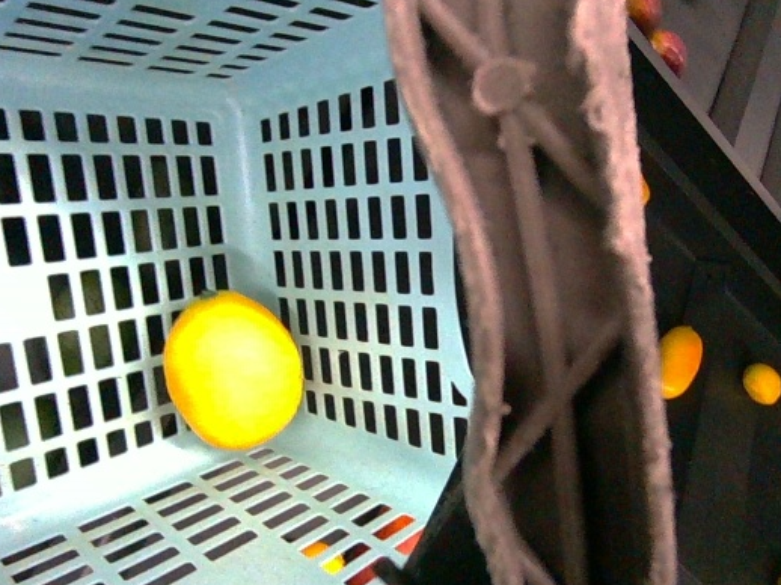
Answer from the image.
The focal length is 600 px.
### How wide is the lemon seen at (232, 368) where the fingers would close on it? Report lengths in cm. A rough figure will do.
7cm.

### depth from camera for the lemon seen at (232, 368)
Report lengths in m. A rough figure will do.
0.29m.

